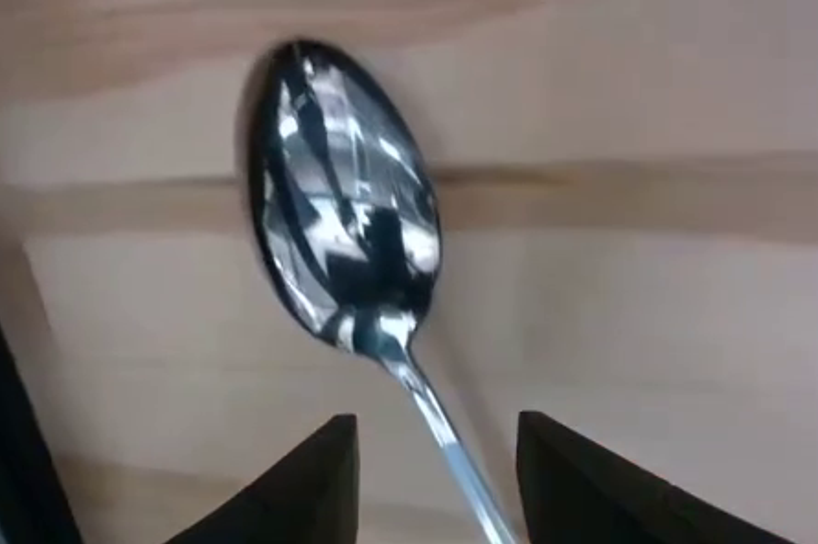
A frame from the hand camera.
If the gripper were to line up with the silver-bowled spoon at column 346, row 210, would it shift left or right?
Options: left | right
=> left
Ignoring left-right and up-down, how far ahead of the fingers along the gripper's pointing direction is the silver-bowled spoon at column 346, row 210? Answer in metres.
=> 0.013 metres.
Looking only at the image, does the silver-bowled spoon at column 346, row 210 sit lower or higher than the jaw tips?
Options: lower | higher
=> higher
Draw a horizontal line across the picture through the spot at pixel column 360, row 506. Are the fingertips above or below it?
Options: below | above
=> above
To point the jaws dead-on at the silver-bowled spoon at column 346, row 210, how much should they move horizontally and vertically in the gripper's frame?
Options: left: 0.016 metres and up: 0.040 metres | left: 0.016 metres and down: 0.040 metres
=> left: 0.016 metres and up: 0.040 metres
